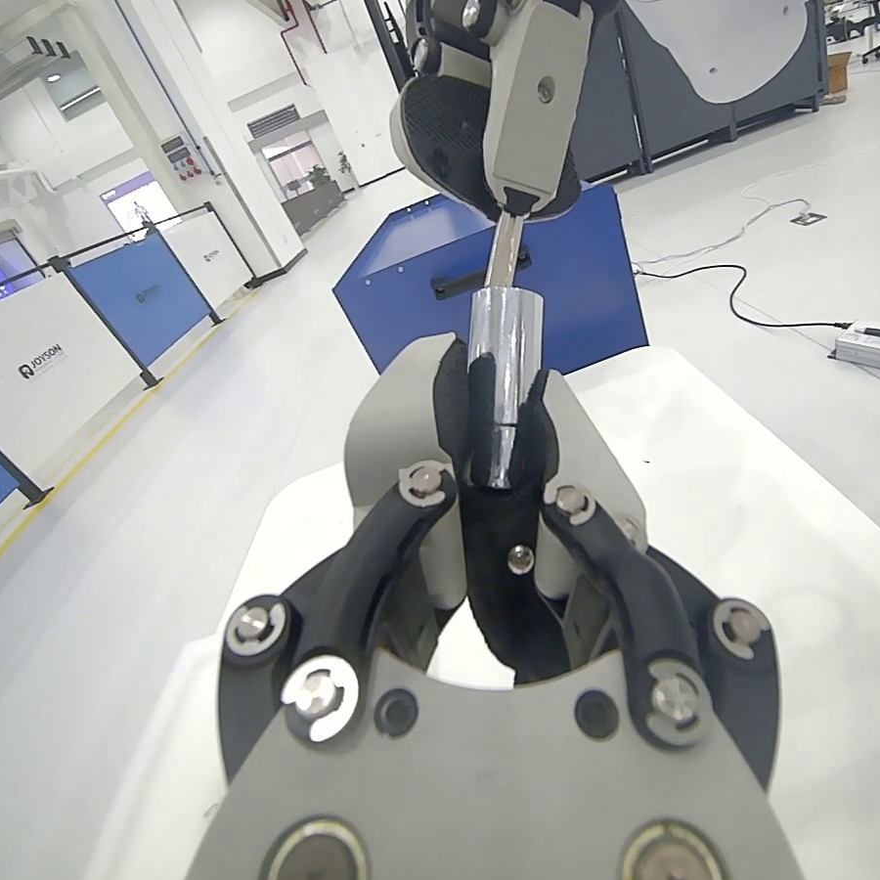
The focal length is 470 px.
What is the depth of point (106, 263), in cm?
374.8
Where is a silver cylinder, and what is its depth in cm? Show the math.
Pixel: (506, 316)
Endpoints: (500, 488), (507, 287)
Apparent span = √((507 - 500)² + (488 - 287)²) = 201 px
True span ≈ 5.4 cm
Depth = focal length · true span / apparent span = 470 · 5.4 / 201 = 12.6 cm
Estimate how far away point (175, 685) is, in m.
0.383
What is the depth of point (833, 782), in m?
0.226
